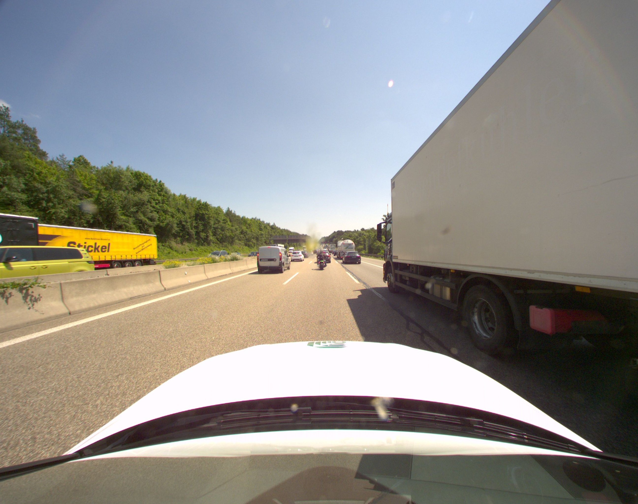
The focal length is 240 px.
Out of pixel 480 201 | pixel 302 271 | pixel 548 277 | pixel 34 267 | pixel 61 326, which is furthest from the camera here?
pixel 302 271

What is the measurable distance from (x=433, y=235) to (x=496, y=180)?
76.9 inches

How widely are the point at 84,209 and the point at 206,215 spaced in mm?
33310

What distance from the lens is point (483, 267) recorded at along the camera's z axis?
11.2 ft

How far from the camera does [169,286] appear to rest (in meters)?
9.87

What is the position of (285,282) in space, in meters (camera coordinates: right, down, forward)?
(-1.87, 1.54, 11.75)

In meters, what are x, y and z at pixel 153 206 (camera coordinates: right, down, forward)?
(-35.51, -9.09, 49.81)

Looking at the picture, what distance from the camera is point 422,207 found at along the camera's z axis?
553 cm

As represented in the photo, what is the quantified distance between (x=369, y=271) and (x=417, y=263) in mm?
12275

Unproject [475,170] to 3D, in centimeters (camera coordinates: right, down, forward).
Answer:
(227, -118, 357)

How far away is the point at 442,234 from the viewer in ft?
15.0

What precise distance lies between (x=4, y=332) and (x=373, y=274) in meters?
14.4

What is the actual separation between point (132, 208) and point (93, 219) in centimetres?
1003

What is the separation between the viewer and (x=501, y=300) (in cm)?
316

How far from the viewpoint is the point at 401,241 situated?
23.1ft

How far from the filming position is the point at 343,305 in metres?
6.53

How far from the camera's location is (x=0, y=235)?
42.3 feet

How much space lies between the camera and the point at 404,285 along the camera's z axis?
22.9 ft

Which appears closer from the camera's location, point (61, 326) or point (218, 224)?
point (61, 326)

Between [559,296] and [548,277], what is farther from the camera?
[559,296]

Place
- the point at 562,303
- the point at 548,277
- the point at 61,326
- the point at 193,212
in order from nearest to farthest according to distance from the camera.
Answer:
the point at 548,277 < the point at 562,303 < the point at 61,326 < the point at 193,212

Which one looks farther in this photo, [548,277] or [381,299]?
[381,299]

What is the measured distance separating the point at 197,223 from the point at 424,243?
254 feet
